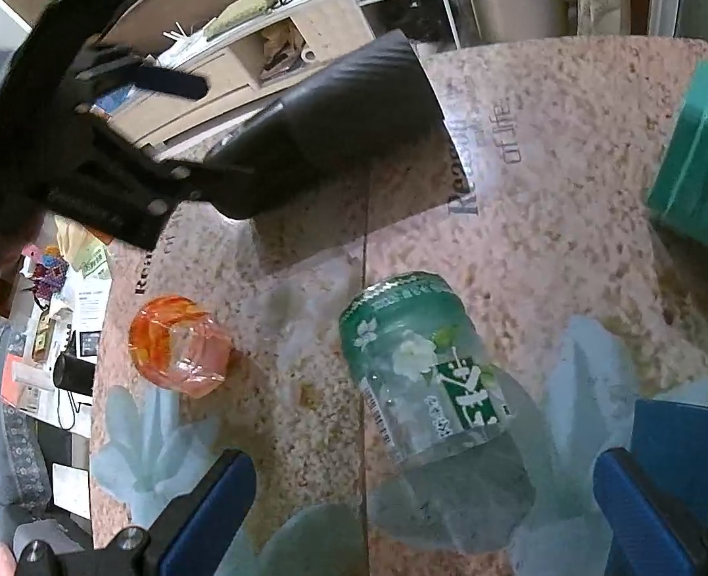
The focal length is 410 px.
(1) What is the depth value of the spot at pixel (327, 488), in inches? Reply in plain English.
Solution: The z-distance from the camera to the spot at pixel (327, 488) is 8.4 inches.
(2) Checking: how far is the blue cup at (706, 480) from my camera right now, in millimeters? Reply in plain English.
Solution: Measured from the camera, the blue cup at (706, 480) is 87 millimeters away.
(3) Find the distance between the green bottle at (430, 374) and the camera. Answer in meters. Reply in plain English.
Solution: In this image, the depth of the green bottle at (430, 374) is roughly 0.151 meters.
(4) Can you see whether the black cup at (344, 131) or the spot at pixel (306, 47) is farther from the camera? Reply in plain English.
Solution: In this photo, of the black cup at (344, 131) and the spot at pixel (306, 47), the more distant one is the spot at pixel (306, 47).
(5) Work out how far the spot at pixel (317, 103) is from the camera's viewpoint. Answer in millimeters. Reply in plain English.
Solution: Along the camera's viewing axis, the spot at pixel (317, 103) is 238 millimeters out.
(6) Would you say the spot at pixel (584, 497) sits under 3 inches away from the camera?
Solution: No
